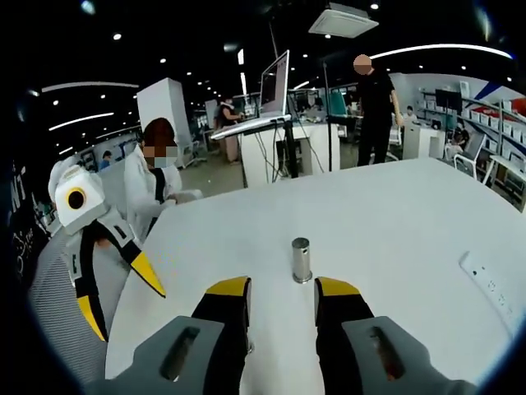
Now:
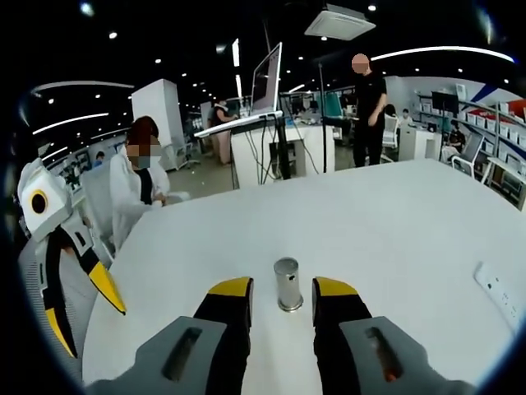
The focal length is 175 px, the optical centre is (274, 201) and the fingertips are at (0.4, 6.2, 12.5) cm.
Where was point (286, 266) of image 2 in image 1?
[300, 242]
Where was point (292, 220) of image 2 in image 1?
[301, 213]
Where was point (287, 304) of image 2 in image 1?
[299, 277]
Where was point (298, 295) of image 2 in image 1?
[308, 271]
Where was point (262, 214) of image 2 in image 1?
[275, 209]
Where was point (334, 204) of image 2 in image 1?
[337, 200]
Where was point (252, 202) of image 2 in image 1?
[263, 200]
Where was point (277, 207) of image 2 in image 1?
[287, 203]
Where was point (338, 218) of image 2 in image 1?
[341, 212]
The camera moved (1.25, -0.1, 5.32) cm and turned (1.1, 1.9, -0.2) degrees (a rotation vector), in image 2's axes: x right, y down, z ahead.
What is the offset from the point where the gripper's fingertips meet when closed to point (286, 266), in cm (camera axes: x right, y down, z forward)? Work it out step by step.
In image 1: (300, 242)
Lens distortion: small
Corrected for the turn = (300, 242) rotated by (-1.1, -1.9, 0.2) degrees = (294, 245)
Disparity in y = 245 − 266 = -21 px
Pixels from centre = 245 − 201 = 44 px
Depth = (focal length × move down − pixels from centre × move ahead) / disparity = (175 × (-0.1) − 44 × 5.32) / (-21) = (-17.5 − 234.08) / (-21) = -251.58 / (-21) = 12.0 cm
Right of the camera ≈ 0.9 cm
Down from the camera ≈ 4.7 cm
Offset = (right, down, depth) − fingertips = (0.9, 4.7, 12.0) − (0.4, 6.2, 12.5) = (0.5, -1.5, -0.5) cm
Between the fingers? maybe
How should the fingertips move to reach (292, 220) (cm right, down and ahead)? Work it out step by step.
In image 1: (301, 213)
Lens distortion: small
Corrected for the turn = (301, 213) rotated by (-1.1, -1.9, 0.2) degrees = (295, 216)
Disparity in y = 216 − 220 = -4 px, too small to triangulate
Depth ≈ 29.7 cm
Right of the camera = (x − centre x) × depth / focal length = (292 − 274) × 29.7 / 175 = 3.1 cm
Down from the camera = (y − centre y) × depth / focal length = (220 − 201) × 29.7 / 175 = 3.2 cm
Offset = (right, down, depth) − fingertips = (3.1, 3.2, 29.7) − (0.4, 6.2, 12.5) = (2.7, -3.0, 17.2) cm
Between the fingers? no
